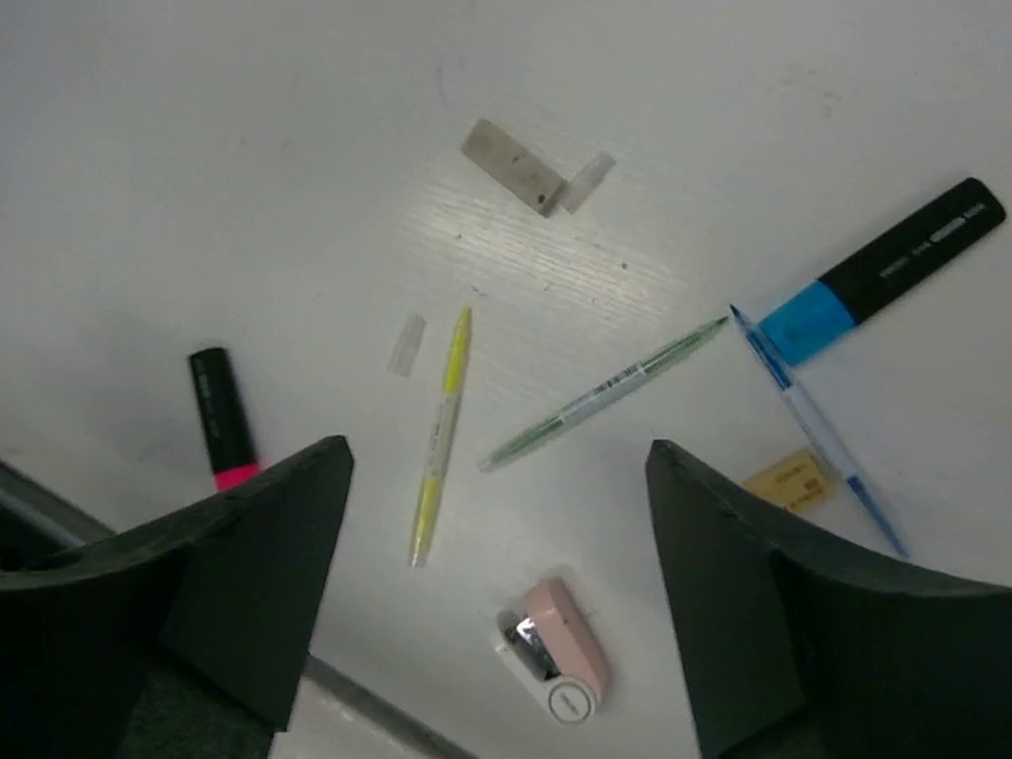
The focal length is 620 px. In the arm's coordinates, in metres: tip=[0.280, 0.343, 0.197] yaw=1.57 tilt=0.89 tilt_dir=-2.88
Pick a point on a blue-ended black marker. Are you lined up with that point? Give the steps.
Blue-ended black marker: at (922, 244)
Where the gripper would land if lowered straight down: (613, 408)
Error right in the picture: about 0.132 m
Error up in the picture: about 0.074 m
Picture right, in the arm's axes = (cos(yaw), sin(yaw)) = (cos(1.57), sin(1.57)) = (0.001, 1.000)
Picture up, in the arm's axes = (-sin(yaw), cos(yaw)) = (-1.000, 0.001)
Move = error right * picture right + error up * picture up = 0.132 * (0.001, 1.000) + 0.074 * (-1.000, 0.001) = (-0.074, 0.132) m
New position = tip + move = (0.280, 0.343) + (-0.074, 0.132) = (0.206, 0.475) m
Length of the move = sqrt((-0.074)^2 + 0.132^2) = 0.151 m
Lined up (within 0.02 m)? 0.151 >= 0.02, so no
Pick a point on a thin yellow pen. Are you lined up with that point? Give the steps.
Thin yellow pen: at (440, 441)
Where the gripper would land if lowered straight down: (613, 408)
Error right in the picture: about -0.094 m
Error up in the picture: about -0.020 m
Picture right, in the arm's axes = (cos(yaw), sin(yaw)) = (cos(1.57), sin(1.57)) = (0.001, 1.000)
Picture up, in the arm's axes = (-sin(yaw), cos(yaw)) = (-1.000, 0.001)
Move = error right * picture right + error up * picture up = -0.094 * (0.001, 1.000) + (-0.020) * (-1.000, 0.001) = (0.020, -0.094) m
New position = tip + move = (0.280, 0.343) + (0.020, -0.094) = (0.300, 0.249) m
Length of the move = sqrt(0.020^2 + (-0.094)^2) = 0.096 m
Lined up (within 0.02 m)? 0.096 >= 0.02, so no
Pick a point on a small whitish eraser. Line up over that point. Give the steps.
Small whitish eraser: at (508, 162)
Where the gripper would land if lowered straight down: (613, 408)
Error right in the picture: about -0.051 m
Error up in the picture: about 0.122 m
Picture right, in the arm's axes = (cos(yaw), sin(yaw)) = (cos(1.57), sin(1.57)) = (0.001, 1.000)
Picture up, in the arm's axes = (-sin(yaw), cos(yaw)) = (-1.000, 0.001)
Move = error right * picture right + error up * picture up = -0.051 * (0.001, 1.000) + 0.122 * (-1.000, 0.001) = (-0.122, -0.051) m
New position = tip + move = (0.280, 0.343) + (-0.122, -0.051) = (0.158, 0.292) m
Length of the move = sqrt((-0.122)^2 + (-0.051)^2) = 0.132 m
Already lined up (within 0.02 m)? 0.132 >= 0.02, so no
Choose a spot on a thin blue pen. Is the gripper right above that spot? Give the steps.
Thin blue pen: at (802, 407)
Where the gripper would land if lowered straight down: (613, 408)
Error right in the picture: about 0.087 m
Error up in the picture: about 0.003 m
Picture right, in the arm's axes = (cos(yaw), sin(yaw)) = (cos(1.57), sin(1.57)) = (0.001, 1.000)
Picture up, in the arm's axes = (-sin(yaw), cos(yaw)) = (-1.000, 0.001)
Move = error right * picture right + error up * picture up = 0.087 * (0.001, 1.000) + 0.003 * (-1.000, 0.001) = (-0.003, 0.087) m
New position = tip + move = (0.280, 0.343) + (-0.003, 0.087) = (0.277, 0.430) m
Length of the move = sqrt((-0.003)^2 + 0.087^2) = 0.087 m
Lined up (within 0.02 m)? 0.087 >= 0.02, so no
